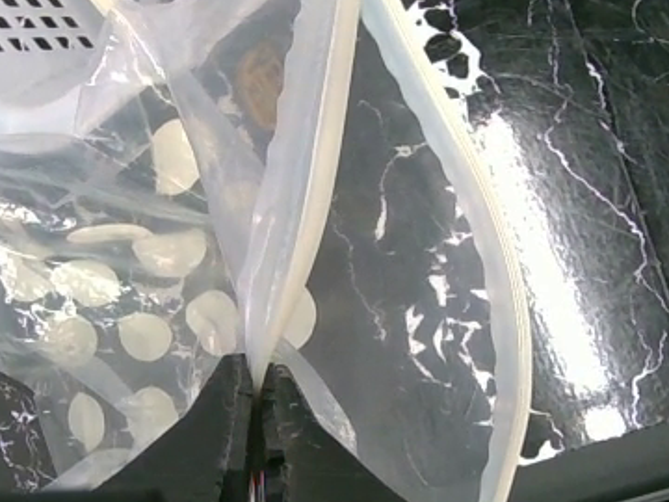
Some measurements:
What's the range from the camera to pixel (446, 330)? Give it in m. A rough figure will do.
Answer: It's roughly 0.32 metres from the lens.
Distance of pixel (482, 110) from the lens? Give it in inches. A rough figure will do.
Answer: About 12 inches from the camera.
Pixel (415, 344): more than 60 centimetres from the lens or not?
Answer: No
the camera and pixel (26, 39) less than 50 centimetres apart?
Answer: Yes
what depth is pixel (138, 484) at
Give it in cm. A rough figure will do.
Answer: Depth: 8 centimetres.
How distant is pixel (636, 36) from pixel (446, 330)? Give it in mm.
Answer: Somewhere around 140 millimetres.
